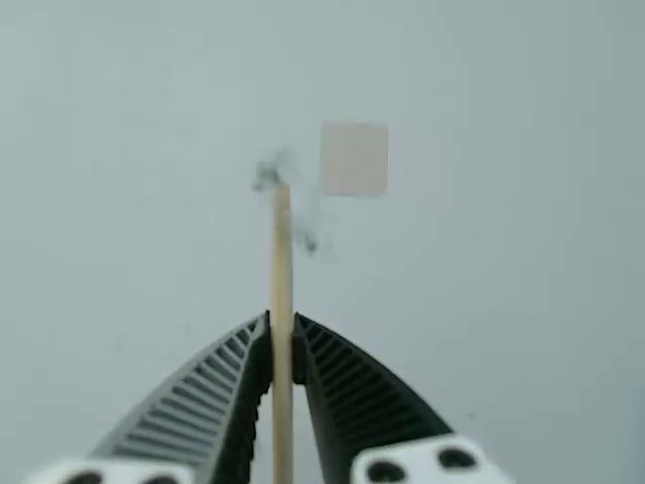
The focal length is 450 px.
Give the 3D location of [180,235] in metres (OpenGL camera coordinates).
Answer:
(-0.098, 0.006, -0.318)

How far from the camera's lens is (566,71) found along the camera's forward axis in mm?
384

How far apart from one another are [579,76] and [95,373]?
0.446m

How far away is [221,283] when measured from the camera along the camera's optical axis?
1.079ft

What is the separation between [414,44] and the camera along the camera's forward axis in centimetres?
35.3

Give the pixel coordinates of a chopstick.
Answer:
(280,242)

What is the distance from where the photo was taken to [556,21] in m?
0.379

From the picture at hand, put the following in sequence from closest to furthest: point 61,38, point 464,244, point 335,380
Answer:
point 335,380 → point 61,38 → point 464,244

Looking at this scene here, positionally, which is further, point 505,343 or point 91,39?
point 505,343

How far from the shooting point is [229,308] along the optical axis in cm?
33.2

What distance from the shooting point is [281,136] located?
332 millimetres

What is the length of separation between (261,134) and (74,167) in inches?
4.93

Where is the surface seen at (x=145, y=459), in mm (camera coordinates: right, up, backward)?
(-28, -35, -74)

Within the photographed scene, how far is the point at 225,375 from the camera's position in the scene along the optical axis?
95mm

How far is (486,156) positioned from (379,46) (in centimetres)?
12.3

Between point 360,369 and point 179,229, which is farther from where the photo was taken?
point 179,229

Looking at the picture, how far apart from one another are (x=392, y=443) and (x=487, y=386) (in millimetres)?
356

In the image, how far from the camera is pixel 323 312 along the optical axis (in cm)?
35.2
